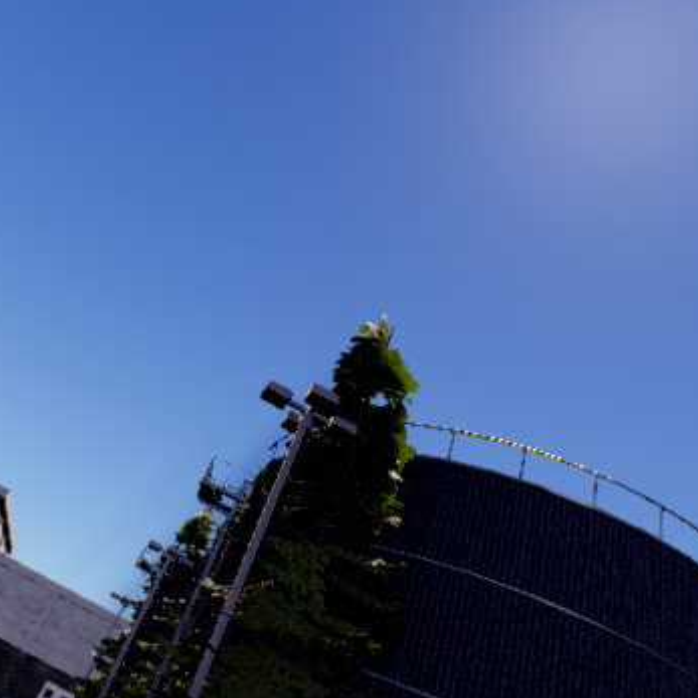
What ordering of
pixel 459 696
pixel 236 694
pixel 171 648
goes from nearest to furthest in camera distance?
pixel 236 694 < pixel 171 648 < pixel 459 696

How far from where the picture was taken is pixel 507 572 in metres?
18.6

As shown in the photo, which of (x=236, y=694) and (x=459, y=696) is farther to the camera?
(x=459, y=696)

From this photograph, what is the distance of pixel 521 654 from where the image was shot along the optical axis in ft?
57.4

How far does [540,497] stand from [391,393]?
5.16m

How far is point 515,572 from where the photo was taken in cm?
1859

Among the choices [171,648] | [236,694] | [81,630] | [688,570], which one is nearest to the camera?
[236,694]

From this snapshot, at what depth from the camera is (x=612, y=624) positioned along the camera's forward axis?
60.4 ft

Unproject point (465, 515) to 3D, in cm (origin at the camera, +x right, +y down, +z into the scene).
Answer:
(311, 455, 1949)

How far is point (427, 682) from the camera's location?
17099mm

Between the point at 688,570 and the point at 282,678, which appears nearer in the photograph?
the point at 282,678

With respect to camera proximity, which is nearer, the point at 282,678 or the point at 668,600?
the point at 282,678

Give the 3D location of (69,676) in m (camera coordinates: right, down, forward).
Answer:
(-25.93, 29.42, 60.19)

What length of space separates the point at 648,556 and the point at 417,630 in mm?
6949

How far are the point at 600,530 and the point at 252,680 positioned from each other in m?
10.8

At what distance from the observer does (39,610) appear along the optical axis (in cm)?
5962

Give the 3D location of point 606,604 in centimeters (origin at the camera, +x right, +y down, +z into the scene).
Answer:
(647, 643, 1862)

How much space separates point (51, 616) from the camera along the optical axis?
59.9 meters

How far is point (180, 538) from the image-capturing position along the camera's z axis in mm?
51104

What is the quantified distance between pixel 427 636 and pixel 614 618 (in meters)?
4.90

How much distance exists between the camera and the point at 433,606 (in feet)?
59.5

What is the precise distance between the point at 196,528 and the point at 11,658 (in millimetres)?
25808

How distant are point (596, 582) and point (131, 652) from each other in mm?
30058
